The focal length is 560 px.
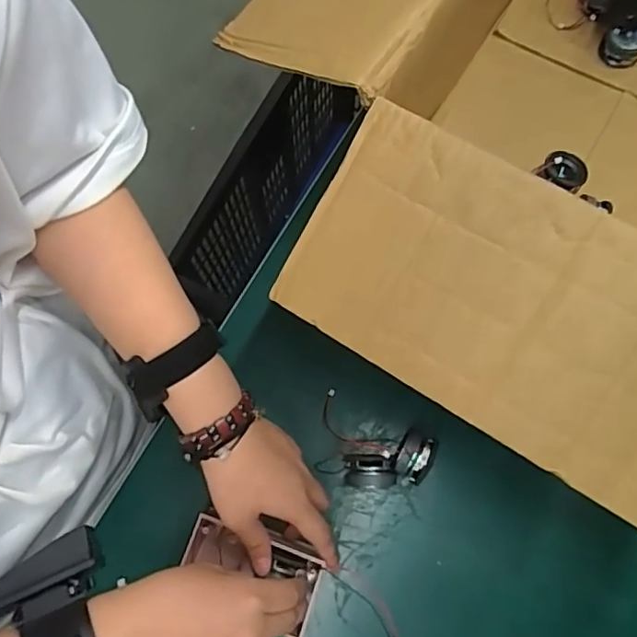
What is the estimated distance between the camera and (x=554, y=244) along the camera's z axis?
32.8 centimetres

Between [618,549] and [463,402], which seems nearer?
[463,402]

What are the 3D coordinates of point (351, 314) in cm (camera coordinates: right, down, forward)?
(2.1, -0.4, 36.2)

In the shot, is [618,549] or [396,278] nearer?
[396,278]

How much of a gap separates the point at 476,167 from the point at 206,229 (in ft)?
2.242

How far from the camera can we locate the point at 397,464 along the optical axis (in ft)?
1.483

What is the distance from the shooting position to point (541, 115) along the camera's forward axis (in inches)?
22.56

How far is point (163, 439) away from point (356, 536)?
0.183 m

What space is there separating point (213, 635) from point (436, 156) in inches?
12.29

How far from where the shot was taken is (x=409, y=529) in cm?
46.8

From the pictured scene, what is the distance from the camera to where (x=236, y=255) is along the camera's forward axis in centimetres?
113.3

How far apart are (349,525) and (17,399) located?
0.272 metres

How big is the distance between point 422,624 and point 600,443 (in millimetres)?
221

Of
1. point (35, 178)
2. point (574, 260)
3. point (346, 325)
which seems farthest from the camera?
point (346, 325)

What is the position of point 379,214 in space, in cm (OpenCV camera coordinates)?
(3.8, -6.6, 35.3)

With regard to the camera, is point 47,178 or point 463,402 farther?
point 463,402

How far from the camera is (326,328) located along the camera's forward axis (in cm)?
36.9

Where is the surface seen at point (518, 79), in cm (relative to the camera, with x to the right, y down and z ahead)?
(20.6, -24.8, 57.4)

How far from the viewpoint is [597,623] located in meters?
0.444

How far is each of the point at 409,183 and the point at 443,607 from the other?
32.8cm

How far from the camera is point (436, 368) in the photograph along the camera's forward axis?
13.78 inches

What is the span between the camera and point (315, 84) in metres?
1.064

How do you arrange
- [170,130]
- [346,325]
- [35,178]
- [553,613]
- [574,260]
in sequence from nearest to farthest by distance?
[35,178]
[574,260]
[346,325]
[553,613]
[170,130]
